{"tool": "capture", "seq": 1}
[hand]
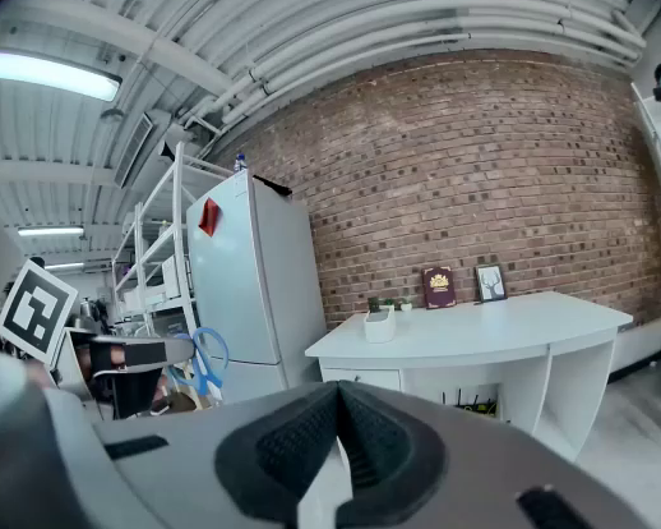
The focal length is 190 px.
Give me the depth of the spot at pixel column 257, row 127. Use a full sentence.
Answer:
From the viewpoint of this photo, the spot at pixel column 257, row 127 is 166.4 centimetres away.
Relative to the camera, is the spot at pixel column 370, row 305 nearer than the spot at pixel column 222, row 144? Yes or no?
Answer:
Yes.
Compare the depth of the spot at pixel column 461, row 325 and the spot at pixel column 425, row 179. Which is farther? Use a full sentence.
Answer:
Between the spot at pixel column 461, row 325 and the spot at pixel column 425, row 179, the greater distance from the camera belongs to the spot at pixel column 425, row 179.
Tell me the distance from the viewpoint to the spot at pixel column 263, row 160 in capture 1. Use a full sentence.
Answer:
The range from the camera to the spot at pixel column 263, row 160 in capture 1 is 160.0 centimetres.
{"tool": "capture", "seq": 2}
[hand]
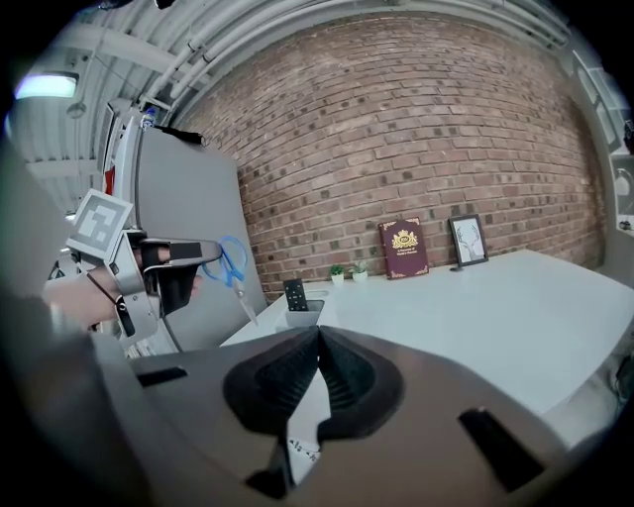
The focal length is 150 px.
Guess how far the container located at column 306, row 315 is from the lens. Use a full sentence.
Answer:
Looking through the camera, the container located at column 306, row 315 is about 29.7 centimetres away.
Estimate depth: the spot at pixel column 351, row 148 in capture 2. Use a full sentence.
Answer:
The distance between the camera and the spot at pixel column 351, row 148 in capture 2 comes out to 58.5 centimetres.
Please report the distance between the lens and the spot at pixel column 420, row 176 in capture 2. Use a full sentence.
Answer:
The distance between the lens and the spot at pixel column 420, row 176 in capture 2 is 52.2 centimetres.
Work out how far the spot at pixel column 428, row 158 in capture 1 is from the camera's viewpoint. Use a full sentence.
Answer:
From the lens, the spot at pixel column 428, row 158 in capture 1 is about 105.1 centimetres away.
